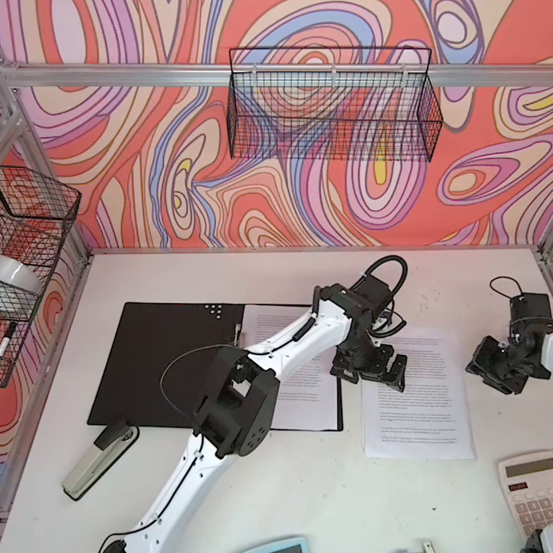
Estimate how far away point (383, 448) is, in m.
0.905
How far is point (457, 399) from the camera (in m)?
0.981
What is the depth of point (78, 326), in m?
1.091
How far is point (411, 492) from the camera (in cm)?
86.1
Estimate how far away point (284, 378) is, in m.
0.629
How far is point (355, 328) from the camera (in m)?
0.770
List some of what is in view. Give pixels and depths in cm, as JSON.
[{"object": "black silver stapler", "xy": [93, 467], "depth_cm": 84.6}]
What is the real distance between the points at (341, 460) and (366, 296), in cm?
30.9
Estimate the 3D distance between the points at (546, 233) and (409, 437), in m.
0.695
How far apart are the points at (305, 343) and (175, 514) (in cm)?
28.1
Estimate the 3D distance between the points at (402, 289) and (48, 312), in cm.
79.2
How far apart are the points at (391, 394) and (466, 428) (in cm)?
15.3
